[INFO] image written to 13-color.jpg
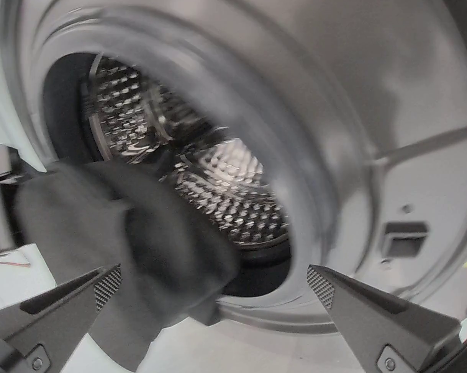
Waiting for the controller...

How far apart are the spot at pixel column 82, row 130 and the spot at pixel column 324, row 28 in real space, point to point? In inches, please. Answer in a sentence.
They're about 11.1in apart.
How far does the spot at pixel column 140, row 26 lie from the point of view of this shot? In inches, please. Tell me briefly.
Around 2.2in.
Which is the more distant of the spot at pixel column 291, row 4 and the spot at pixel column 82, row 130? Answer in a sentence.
I'd go with the spot at pixel column 82, row 130.
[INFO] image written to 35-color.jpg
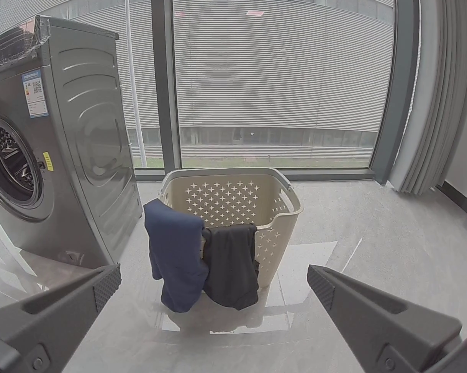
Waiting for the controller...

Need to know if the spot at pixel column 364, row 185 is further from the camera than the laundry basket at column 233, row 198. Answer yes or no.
Yes.
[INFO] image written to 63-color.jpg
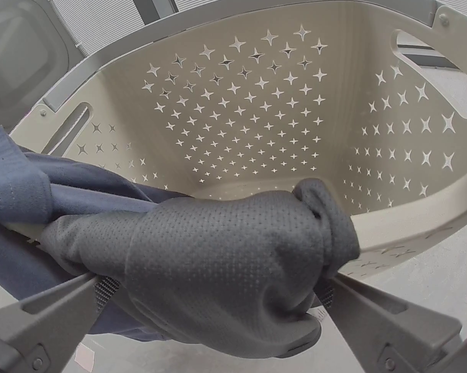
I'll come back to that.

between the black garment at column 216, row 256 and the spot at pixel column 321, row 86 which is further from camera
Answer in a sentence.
The spot at pixel column 321, row 86 lies farther out.
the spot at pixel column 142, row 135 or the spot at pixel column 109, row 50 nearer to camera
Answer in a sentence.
The spot at pixel column 109, row 50 is in front.
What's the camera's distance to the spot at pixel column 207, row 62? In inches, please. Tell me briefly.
Roughly 8.9in.
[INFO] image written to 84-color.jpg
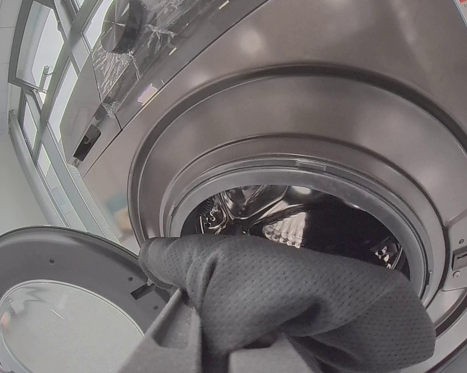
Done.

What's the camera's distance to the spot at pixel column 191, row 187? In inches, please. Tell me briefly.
About 8.0in.
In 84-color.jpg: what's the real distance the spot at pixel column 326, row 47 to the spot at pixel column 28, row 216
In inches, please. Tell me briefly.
Roughly 160.6in.
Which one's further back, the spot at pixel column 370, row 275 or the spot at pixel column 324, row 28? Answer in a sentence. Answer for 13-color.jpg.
The spot at pixel column 370, row 275 is the farther one.
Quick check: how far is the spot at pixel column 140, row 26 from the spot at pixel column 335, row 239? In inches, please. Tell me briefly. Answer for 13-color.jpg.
Approximately 4.9in.
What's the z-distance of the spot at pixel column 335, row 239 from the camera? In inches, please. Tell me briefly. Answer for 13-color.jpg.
Looks like 3.6in.
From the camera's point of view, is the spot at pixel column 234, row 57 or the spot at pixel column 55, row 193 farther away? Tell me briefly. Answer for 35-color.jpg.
the spot at pixel column 234, row 57
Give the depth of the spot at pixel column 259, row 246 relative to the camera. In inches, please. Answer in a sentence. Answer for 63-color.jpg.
I'd say 2.0in.
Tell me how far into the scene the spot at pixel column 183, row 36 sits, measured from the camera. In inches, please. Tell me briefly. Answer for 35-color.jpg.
Looks like 34.0in.
